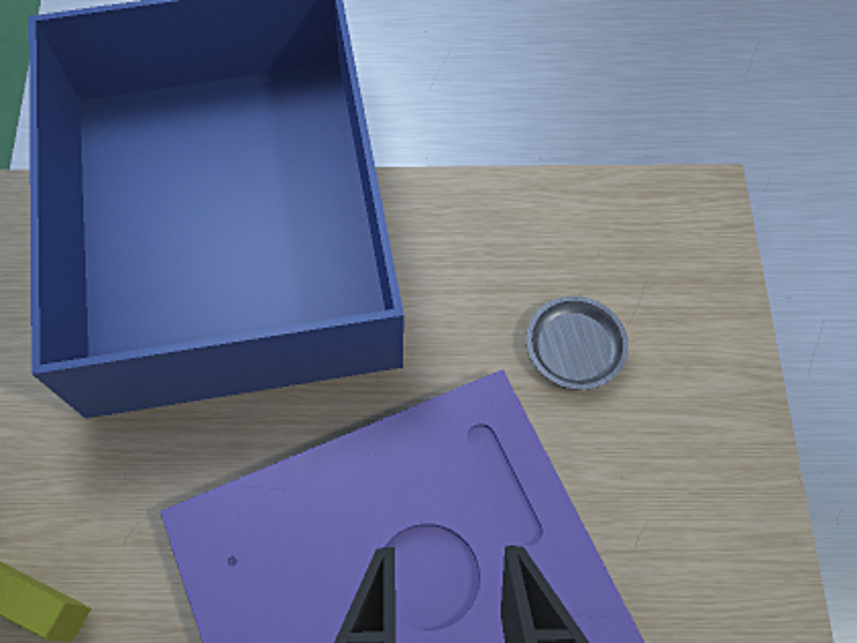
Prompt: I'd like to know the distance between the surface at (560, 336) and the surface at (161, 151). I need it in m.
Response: 0.279 m.

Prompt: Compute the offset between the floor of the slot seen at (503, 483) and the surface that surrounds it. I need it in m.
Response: 0.004 m.

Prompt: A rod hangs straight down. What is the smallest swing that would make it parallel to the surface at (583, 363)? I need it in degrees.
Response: 90°.

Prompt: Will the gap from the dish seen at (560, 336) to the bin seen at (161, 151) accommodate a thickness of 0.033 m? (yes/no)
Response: Yes.

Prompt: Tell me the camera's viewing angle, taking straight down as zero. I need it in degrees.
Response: 24°.

